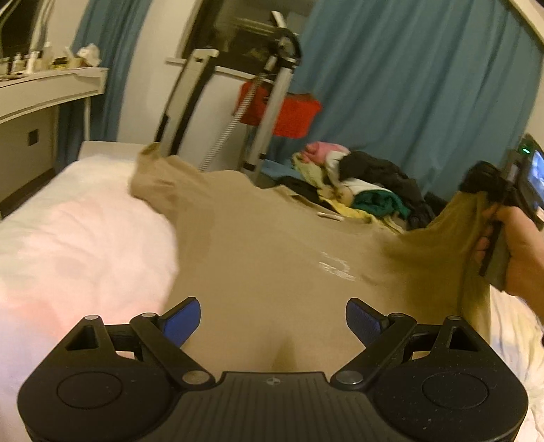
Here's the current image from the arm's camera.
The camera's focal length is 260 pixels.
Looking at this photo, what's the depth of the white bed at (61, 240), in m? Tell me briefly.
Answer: The camera sees the white bed at (61, 240) at a depth of 0.221 meters.
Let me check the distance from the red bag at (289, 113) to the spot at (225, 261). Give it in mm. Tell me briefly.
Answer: As the crow flies, the red bag at (289, 113) to the spot at (225, 261) is 898 millimeters.
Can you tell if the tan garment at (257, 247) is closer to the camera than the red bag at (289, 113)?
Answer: yes
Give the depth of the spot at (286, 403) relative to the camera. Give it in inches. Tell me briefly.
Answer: The range from the camera to the spot at (286, 403) is 1.9 inches.
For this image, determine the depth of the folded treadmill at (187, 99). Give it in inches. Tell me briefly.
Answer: The estimated depth of the folded treadmill at (187, 99) from the camera is 34.6 inches.
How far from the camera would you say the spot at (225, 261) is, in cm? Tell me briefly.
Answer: The estimated depth of the spot at (225, 261) from the camera is 29.7 centimeters.
